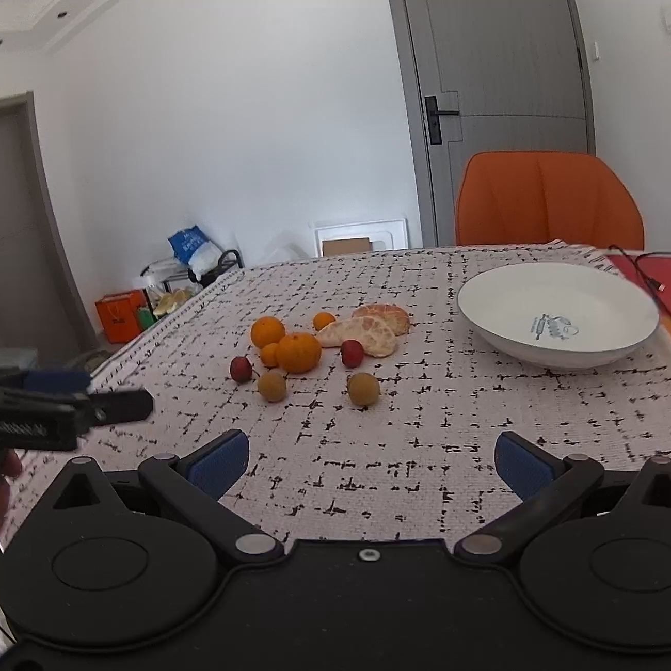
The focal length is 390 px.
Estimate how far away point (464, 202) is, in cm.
78.5
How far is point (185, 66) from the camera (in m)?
1.528
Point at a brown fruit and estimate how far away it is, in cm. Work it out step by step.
Location: (363, 388)
Endpoints: (363, 372), (363, 408)
Size in pixels = 408 − 372 = 36 px
True size ≈ 2.8 cm
Depth = focal length × true size / size in pixels = 390 × 2.8 / 36 = 30.3 cm
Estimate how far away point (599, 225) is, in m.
0.777
